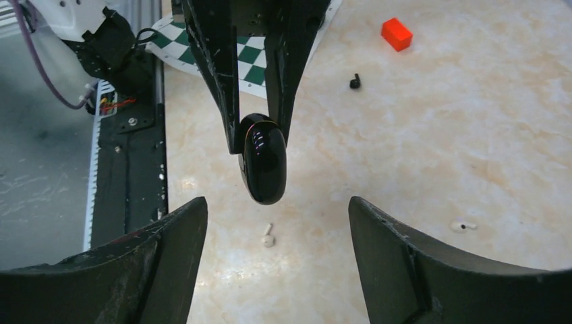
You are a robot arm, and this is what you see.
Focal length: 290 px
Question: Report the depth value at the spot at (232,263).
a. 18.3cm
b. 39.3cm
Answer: b.

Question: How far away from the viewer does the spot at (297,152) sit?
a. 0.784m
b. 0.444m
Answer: b.

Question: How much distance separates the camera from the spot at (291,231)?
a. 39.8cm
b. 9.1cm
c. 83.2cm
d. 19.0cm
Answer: a.

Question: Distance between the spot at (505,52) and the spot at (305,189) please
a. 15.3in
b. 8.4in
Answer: a.

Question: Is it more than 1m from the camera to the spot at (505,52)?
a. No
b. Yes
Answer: a.

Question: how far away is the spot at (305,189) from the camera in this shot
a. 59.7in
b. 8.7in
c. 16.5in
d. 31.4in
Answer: c.

